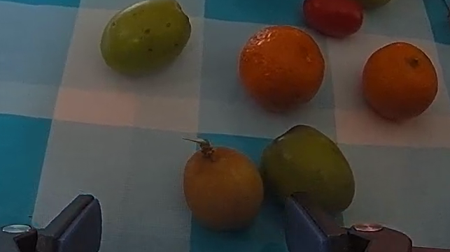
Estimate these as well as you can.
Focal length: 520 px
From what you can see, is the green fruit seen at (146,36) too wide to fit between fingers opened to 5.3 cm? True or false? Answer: False.
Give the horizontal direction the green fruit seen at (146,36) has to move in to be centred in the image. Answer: right
